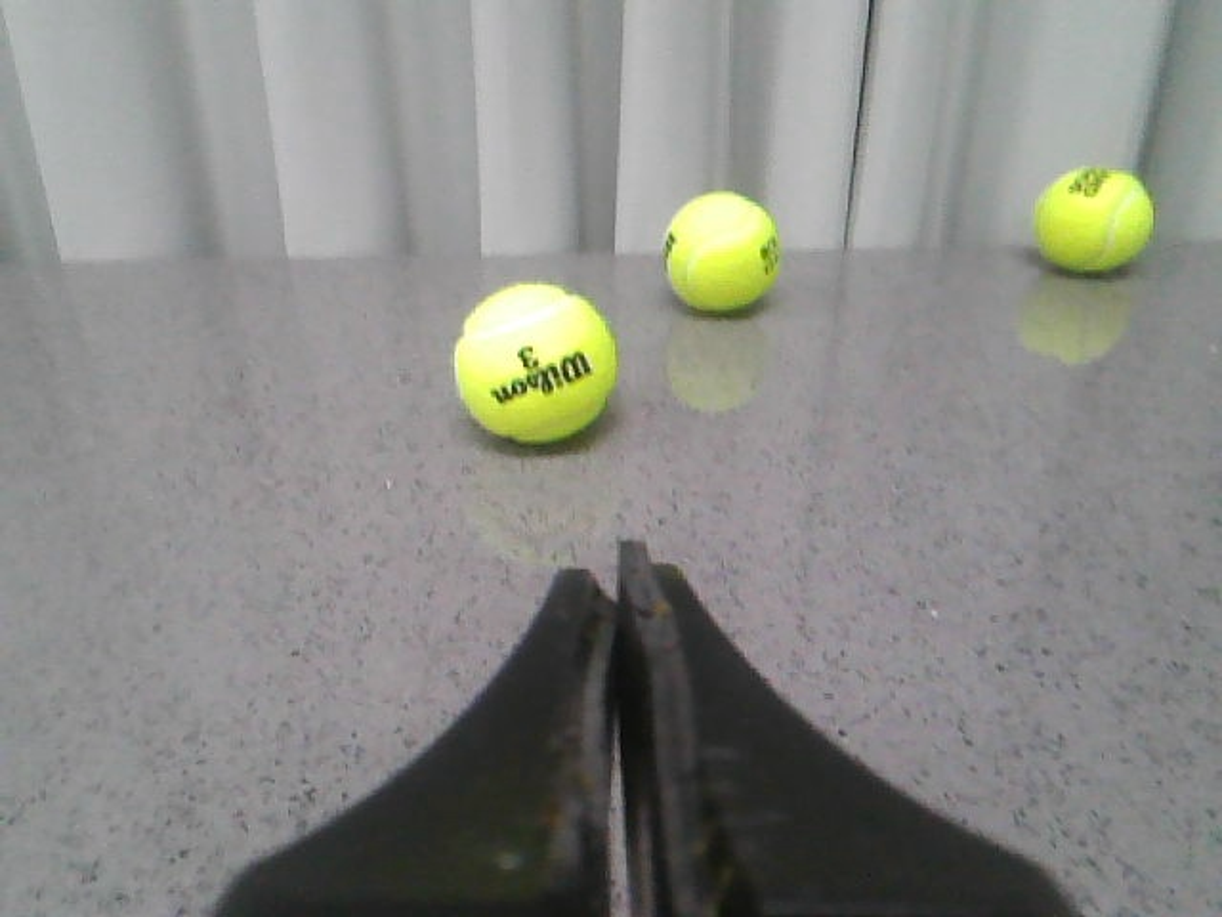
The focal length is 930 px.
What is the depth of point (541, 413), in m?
0.382
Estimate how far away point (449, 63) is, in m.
0.607
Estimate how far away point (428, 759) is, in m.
0.074
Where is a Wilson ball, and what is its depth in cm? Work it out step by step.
Position in the image: (537, 365)
Edge pixels: (453, 363), (617, 363)
Size in pixels = 617 - 453 = 164 px
True size: about 6.9 cm
Depth = focal length * true size / size in pixels = 930 * 6.9 / 164 = 39.1 cm
